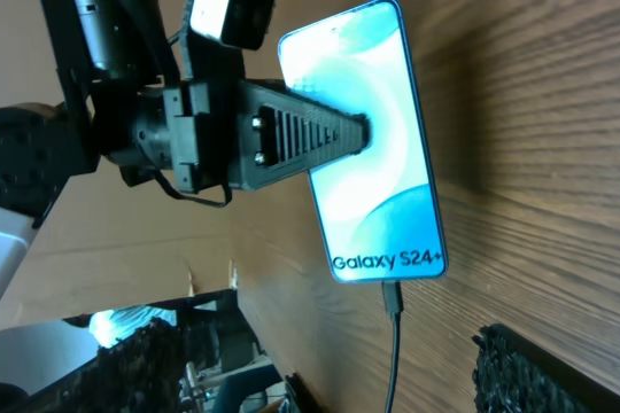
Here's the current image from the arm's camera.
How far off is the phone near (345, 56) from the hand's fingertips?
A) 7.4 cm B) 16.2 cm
B) 16.2 cm
